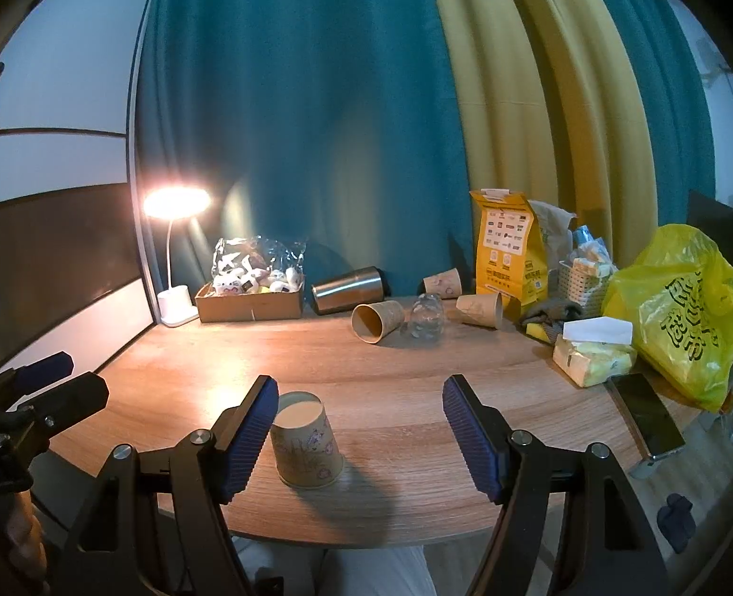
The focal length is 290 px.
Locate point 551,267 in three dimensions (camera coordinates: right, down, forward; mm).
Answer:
(385, -64, 517)

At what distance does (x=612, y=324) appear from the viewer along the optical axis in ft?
1.01

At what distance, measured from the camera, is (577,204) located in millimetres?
604

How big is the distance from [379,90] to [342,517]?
2.480 ft

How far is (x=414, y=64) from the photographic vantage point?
523 millimetres

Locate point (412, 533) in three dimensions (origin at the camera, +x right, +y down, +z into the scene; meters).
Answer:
(0.040, 0.199, 0.186)

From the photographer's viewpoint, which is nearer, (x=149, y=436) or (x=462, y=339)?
(x=149, y=436)

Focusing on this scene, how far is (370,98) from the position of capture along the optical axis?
556 millimetres

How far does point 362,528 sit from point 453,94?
2.679ft

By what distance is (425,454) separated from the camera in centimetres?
27.5

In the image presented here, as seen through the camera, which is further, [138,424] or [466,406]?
[138,424]

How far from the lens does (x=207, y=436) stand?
7.1 cm

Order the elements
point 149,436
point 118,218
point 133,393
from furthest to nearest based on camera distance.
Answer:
point 118,218, point 133,393, point 149,436

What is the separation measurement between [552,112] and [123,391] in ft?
3.68

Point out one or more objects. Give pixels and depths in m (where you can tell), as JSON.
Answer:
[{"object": "clear bottle", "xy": [426, 318]}, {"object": "yellow bag", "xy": [682, 309]}, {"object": "lit lamp", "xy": [175, 304], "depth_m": 0.616}, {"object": "steel tumbler", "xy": [348, 290], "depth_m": 0.633}, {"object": "phone", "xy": [647, 418]}]

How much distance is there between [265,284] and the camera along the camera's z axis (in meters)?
0.63

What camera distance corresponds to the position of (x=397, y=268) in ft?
2.35
